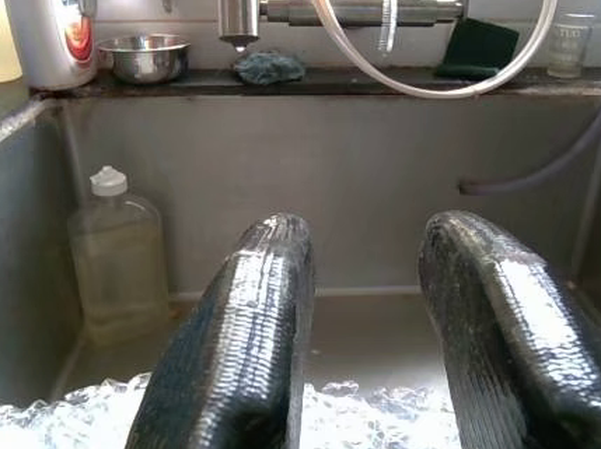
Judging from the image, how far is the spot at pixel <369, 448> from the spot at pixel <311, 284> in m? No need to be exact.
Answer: It comes to 0.05 m.
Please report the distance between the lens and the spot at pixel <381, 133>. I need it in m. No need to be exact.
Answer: Depth: 0.53 m.
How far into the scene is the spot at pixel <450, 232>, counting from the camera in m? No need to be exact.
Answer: Approximately 0.09 m.
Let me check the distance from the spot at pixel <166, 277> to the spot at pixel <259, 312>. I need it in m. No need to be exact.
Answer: Just about 0.51 m.
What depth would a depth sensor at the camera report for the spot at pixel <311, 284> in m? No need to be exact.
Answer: Roughly 0.09 m.
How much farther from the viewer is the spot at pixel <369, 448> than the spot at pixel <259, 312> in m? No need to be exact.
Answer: About 0.06 m further away.
